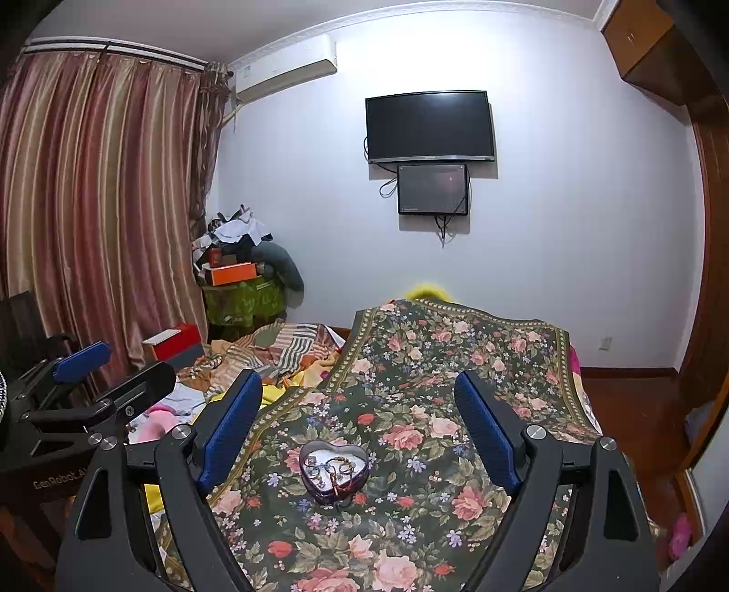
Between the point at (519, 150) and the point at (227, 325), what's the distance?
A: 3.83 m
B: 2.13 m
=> B
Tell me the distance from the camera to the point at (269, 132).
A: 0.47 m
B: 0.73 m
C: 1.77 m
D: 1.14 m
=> C
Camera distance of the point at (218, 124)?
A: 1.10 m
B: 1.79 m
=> B
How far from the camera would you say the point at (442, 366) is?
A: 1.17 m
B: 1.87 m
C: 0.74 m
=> C
